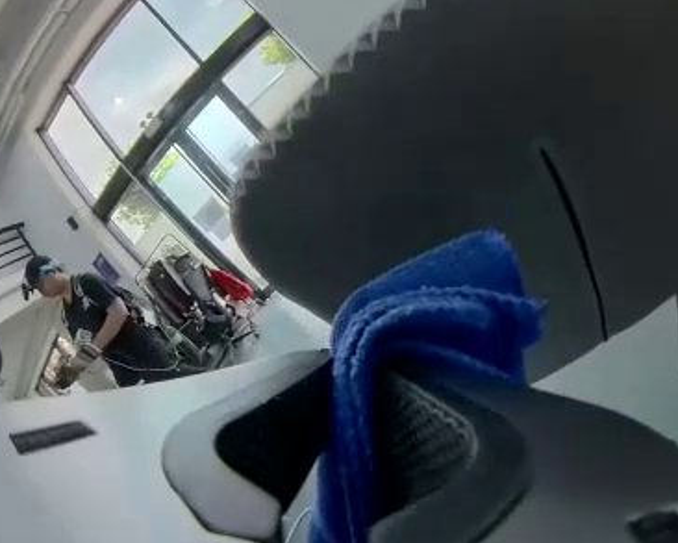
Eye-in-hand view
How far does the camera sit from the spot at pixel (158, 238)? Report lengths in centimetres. 343.0 cm.
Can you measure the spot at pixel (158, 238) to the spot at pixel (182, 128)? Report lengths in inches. 57.8 in.
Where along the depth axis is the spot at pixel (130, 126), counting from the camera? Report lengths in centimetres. 281.7 cm.
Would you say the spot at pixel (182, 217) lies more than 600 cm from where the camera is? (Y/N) N.
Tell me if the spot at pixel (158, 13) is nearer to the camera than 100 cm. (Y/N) N.
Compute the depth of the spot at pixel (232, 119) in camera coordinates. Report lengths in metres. 2.865 m.
